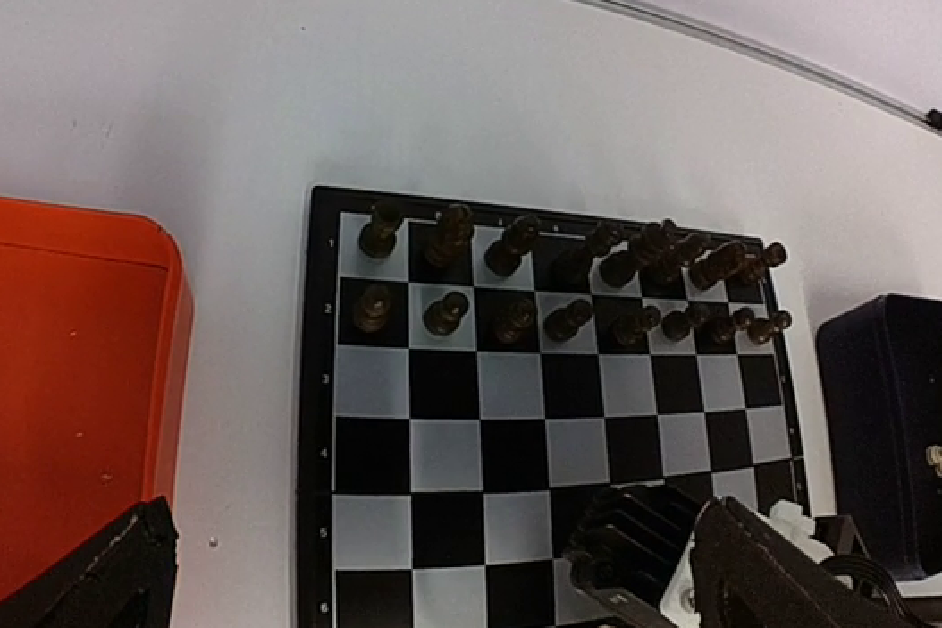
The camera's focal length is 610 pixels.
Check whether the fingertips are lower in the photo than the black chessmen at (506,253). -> yes
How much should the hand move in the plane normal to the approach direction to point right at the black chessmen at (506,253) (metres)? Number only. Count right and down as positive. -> [+0.033, +0.043]
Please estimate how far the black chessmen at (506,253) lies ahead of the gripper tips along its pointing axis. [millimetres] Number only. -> 193
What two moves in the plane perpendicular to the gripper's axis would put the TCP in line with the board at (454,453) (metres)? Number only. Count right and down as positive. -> [+0.008, +0.105]
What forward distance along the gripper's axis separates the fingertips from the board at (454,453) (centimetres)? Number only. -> 12.5
